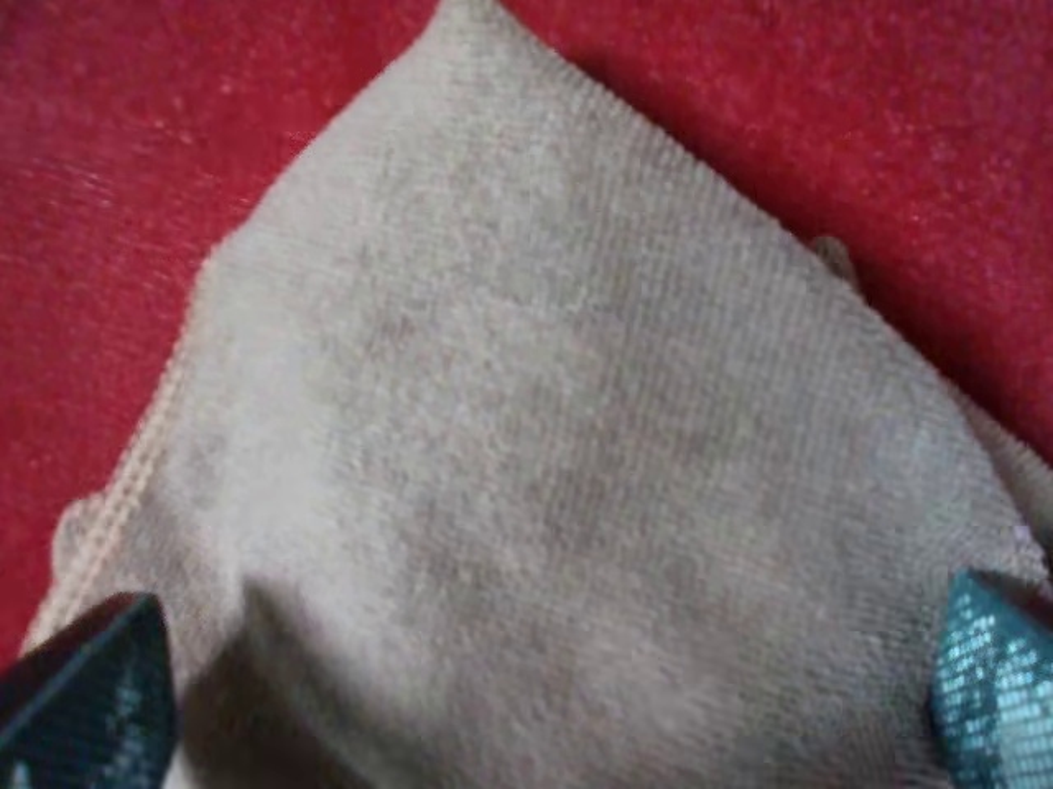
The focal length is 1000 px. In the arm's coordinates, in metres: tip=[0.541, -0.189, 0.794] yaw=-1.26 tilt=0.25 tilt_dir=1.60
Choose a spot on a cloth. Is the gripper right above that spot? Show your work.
Cloth: pixel (543, 446)
Going straight down, the gripper lands at: (550, 644)
Gap right in the image ≈ -0.002 m
Gap up in the image ≈ 0.023 m
Image right, in the arm's axes = (cos(yaw), sin(yaw)) = (cos(-1.26), sin(-1.26)) = (0.306, -0.952)
Image up, in the arm's axes = (-sin(yaw), cos(yaw)) = (0.952, 0.306)
Move = gap right × image right + gap up × image up = -0.002 × (0.306, -0.952) + 0.023 × (0.952, 0.306) = (0.021, 0.009) m
Target = tip + move = (0.541, -0.189) + (0.021, 0.009) = (0.562, -0.180) m
Distance to move = √(0.021² + 0.009²) = 0.023 m
Lined up (within 0.02 m)? 0.023 ≥ 0.02, so no
